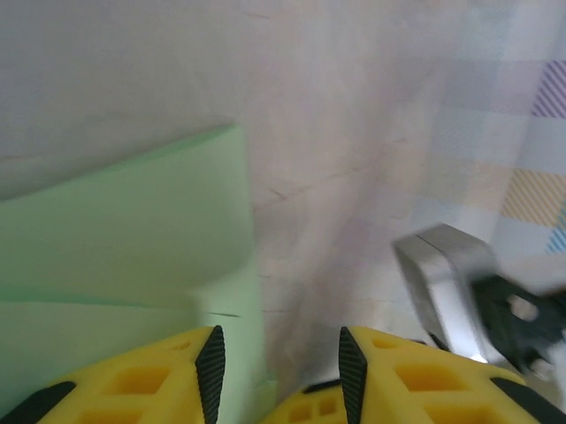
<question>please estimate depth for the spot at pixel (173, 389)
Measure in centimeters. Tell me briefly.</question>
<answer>6.1 cm.</answer>
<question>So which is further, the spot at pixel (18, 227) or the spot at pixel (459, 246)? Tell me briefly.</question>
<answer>Probably the spot at pixel (459, 246).</answer>
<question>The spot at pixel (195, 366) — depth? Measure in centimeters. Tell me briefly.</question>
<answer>I'd say 7.0 cm.</answer>
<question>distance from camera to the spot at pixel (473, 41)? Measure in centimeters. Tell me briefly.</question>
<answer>Looks like 22.5 cm.</answer>
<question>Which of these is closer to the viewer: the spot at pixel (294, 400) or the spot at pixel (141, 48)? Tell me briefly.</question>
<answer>The spot at pixel (141, 48) sits closer.</answer>
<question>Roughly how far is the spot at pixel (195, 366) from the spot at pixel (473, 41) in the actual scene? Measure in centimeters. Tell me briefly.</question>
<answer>Straight line: 25.7 cm.</answer>
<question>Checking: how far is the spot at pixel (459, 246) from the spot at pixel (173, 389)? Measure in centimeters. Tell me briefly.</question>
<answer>Somewhere around 9.7 cm.</answer>
